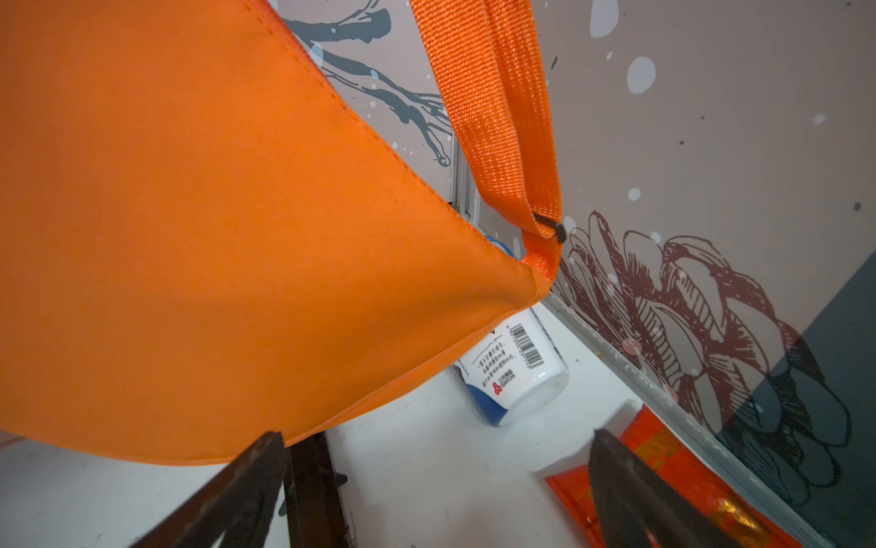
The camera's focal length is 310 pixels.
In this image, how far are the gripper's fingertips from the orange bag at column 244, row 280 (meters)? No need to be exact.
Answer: roughly 0.08 m
